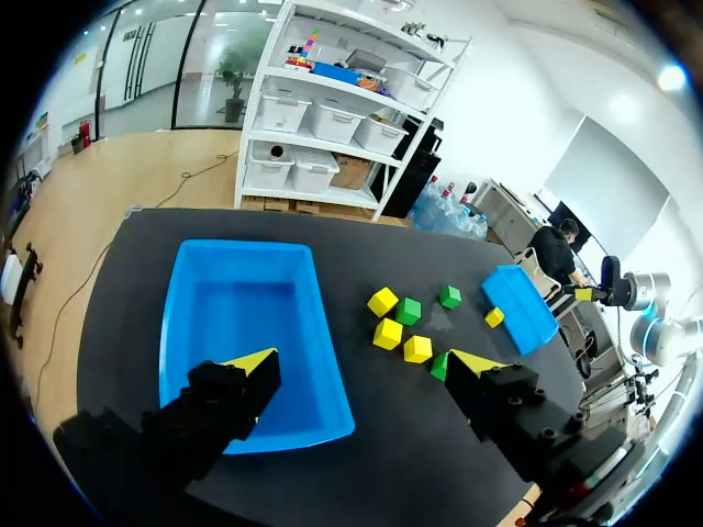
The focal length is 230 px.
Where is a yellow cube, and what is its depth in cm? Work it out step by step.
Pixel: (389, 332)
Edge pixels: (375, 329), (400, 338)
Apparent size = √((400 - 375)² + (338 - 329)²) = 27 px
Physical size ≈ 3.7 cm
Depth = focal length · physical size / apparent size = 230 · 3.7 / 27 = 31.5 cm
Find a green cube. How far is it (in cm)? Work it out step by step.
Pixel: (409, 312)
Edge pixels: (405, 324), (411, 299)
Apparent size = √((411 - 405)² + (324 - 299)²) = 26 px
Physical size ≈ 4.2 cm
Depth = focal length · physical size / apparent size = 230 · 4.2 / 26 = 37.2 cm
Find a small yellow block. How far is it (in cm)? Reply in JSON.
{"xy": [419, 346], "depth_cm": 30.9}
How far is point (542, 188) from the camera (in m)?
2.597
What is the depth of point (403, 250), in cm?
49.8
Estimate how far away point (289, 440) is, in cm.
14.2
